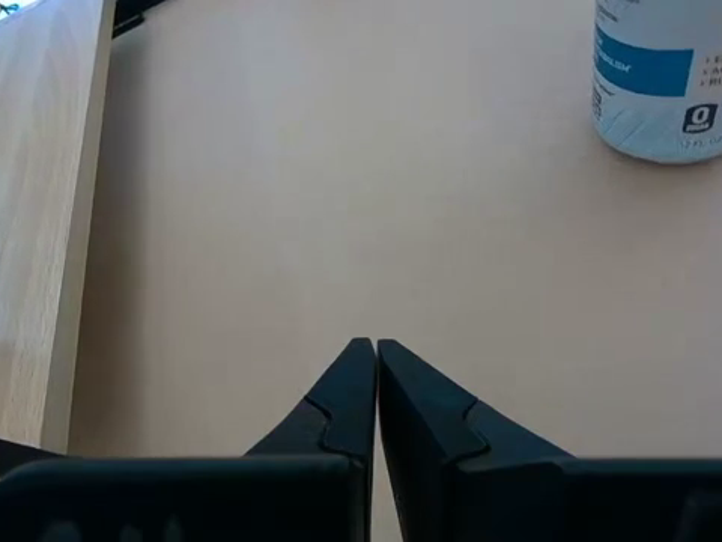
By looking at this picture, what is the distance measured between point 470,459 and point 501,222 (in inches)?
6.15

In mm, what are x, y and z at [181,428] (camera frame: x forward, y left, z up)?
(195, 74, -65)

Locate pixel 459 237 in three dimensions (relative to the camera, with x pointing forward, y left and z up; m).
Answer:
(0.205, -0.040, 0.014)

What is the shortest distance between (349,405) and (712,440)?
124 mm

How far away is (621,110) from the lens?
184 millimetres

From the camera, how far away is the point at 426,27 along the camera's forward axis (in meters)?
0.289

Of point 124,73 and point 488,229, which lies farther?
point 124,73

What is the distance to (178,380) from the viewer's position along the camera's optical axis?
0.685 ft

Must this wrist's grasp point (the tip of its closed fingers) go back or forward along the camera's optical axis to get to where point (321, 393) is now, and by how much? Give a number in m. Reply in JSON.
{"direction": "back", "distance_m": 0.033}

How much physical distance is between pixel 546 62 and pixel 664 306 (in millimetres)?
137

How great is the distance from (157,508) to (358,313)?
16.5 centimetres

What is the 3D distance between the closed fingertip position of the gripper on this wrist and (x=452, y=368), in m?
0.073

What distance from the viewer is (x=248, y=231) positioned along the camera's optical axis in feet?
0.806

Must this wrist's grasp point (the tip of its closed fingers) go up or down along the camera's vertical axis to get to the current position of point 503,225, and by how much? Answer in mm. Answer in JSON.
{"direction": "up", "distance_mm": 39}

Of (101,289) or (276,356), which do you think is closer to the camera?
(276,356)

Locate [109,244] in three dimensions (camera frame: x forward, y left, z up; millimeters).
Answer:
(275, 148, 15)

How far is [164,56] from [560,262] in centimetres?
35.1

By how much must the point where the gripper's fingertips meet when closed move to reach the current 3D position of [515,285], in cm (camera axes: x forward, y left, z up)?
(7.5, -5.4, 1.5)

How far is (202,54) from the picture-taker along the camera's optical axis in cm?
36.3

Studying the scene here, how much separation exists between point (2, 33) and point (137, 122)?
183 mm

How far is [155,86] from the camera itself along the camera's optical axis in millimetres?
361

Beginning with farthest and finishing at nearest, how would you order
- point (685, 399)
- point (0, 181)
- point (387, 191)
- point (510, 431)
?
point (0, 181) → point (387, 191) → point (685, 399) → point (510, 431)

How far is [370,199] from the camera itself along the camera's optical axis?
0.759 feet

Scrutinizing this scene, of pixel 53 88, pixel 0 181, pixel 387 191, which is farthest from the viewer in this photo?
pixel 53 88

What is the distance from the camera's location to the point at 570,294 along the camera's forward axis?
0.177 m

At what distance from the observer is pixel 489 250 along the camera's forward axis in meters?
0.197
